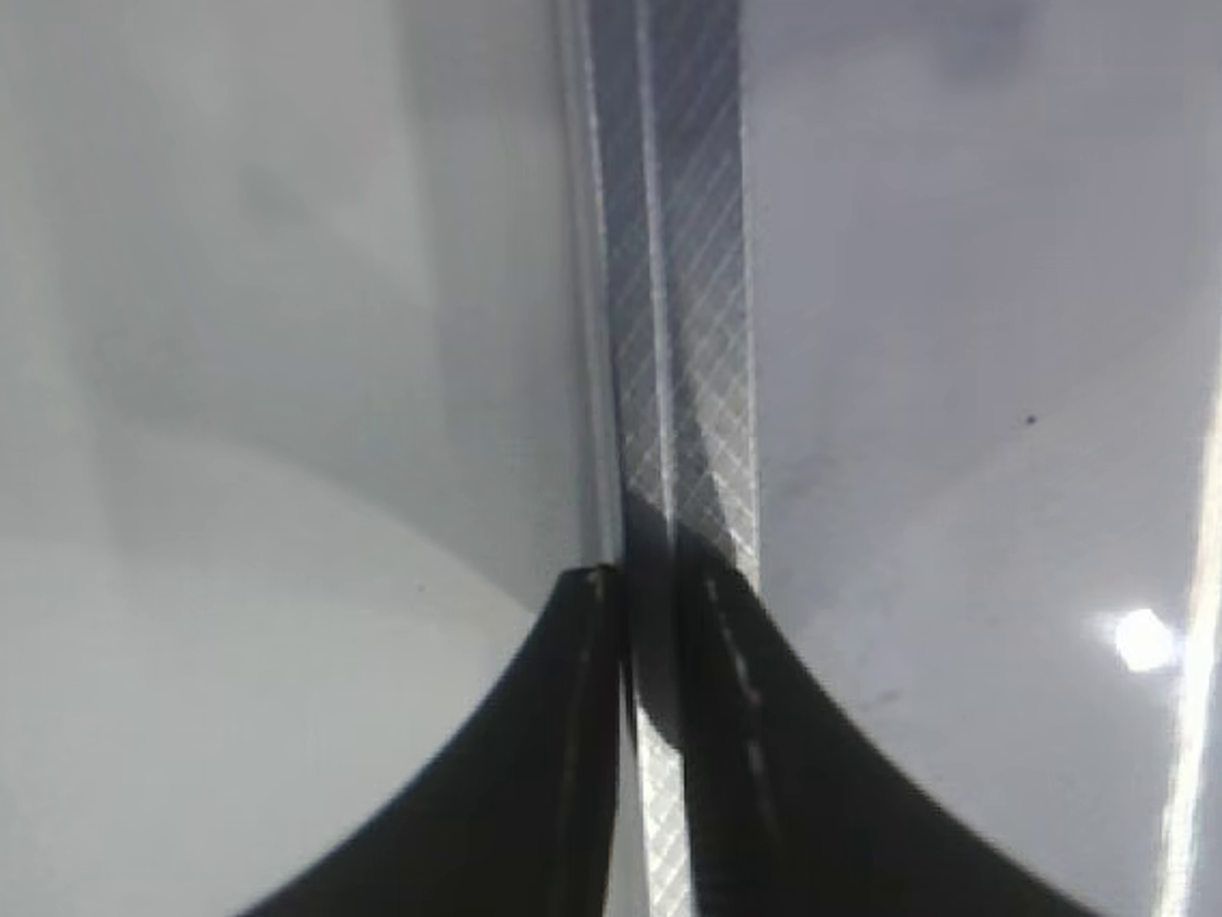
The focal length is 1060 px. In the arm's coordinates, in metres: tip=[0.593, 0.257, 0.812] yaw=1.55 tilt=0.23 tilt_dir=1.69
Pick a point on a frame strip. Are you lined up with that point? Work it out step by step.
Frame strip: pixel (674, 209)
Spot straight below the gripper: (643, 648)
Error right in the image: about 0.005 m
Error up in the image: about 0.051 m
Image right, in the arm's axes = (cos(yaw), sin(yaw)) = (cos(1.55), sin(1.55)) = (0.021, 1.000)
Image up, in the arm's axes = (-sin(yaw), cos(yaw)) = (-1.000, 0.021)
Move = error right * image right + error up * image up = 0.005 * (0.021, 1.000) + 0.051 * (-1.000, 0.021) = (-0.051, 0.006) m
Target = tip + move = (0.593, 0.257) + (-0.051, 0.006) = (0.542, 0.263) m
Distance to move = sqrt((-0.051)^2 + 0.006^2) = 0.051 m
Lined up (within 0.02 m)? 0.051 >= 0.02, so no
